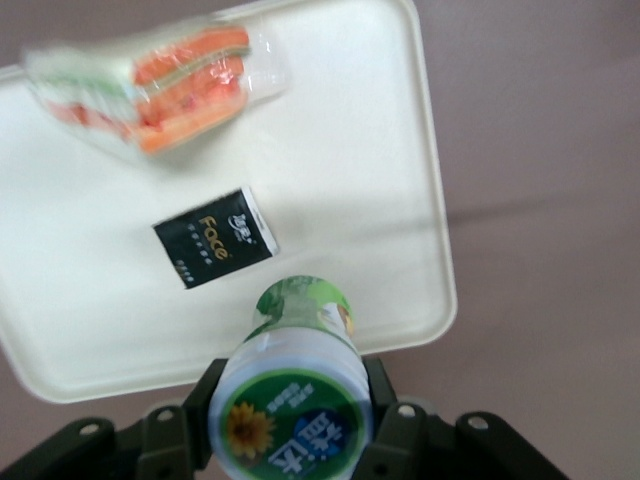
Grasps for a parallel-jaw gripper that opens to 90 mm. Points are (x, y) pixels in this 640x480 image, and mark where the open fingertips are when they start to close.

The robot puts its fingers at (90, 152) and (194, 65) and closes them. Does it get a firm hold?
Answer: No

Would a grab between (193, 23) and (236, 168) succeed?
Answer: No

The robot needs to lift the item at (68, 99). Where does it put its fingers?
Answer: [[102, 39], [156, 169]]

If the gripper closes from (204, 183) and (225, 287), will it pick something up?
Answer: Yes

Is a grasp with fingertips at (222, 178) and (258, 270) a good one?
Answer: Yes

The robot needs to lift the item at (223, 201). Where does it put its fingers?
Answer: [[199, 188], [242, 277]]

